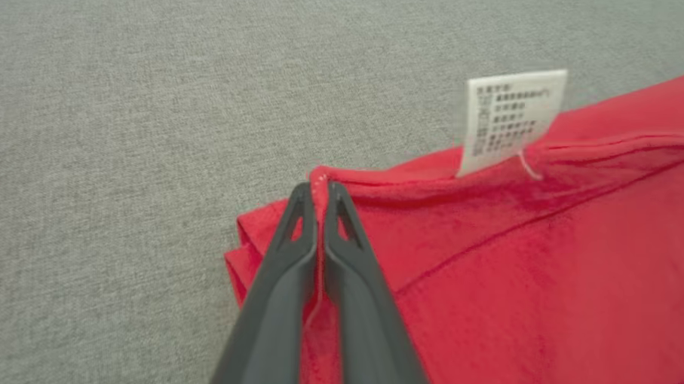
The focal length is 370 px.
From where the picture was taken, pixel (149, 366) is about eleven centimetres away.
From where the picture was taken, pixel (192, 135) is about sixteen centimetres away.
From where the picture was taken, pixel (601, 169) is about eighteen centimetres away.
From where the picture was taken, pixel (317, 36) is about twenty-two centimetres away.
From where the picture was taken, pixel (401, 249) is about fourteen centimetres away.
From where the picture was taken, pixel (162, 114) is about sixteen centimetres away.
From where the picture was taken, pixel (240, 0) is about twenty-four centimetres away.
From pixel (192, 135) to pixel (401, 249) it is ten centimetres.
